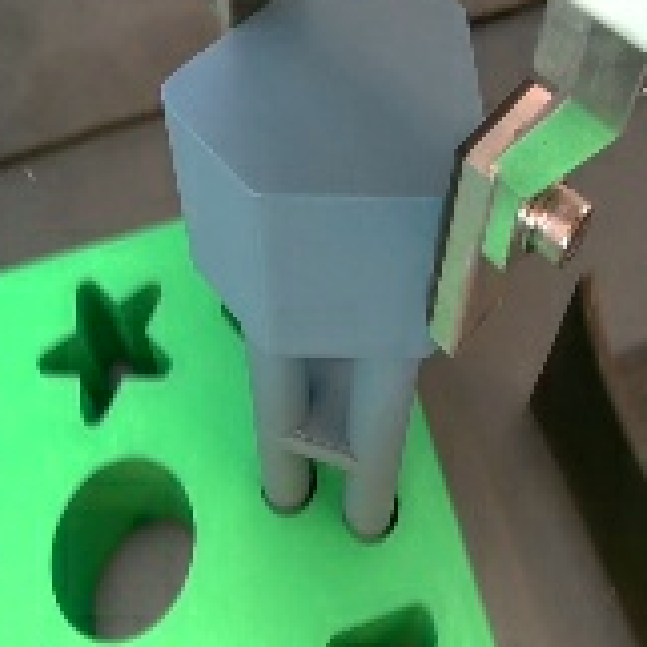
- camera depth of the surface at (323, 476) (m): 0.240
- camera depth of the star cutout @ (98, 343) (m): 0.297
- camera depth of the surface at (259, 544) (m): 0.229
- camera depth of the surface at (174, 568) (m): 0.272
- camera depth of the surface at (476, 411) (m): 0.308
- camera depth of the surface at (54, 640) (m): 0.214
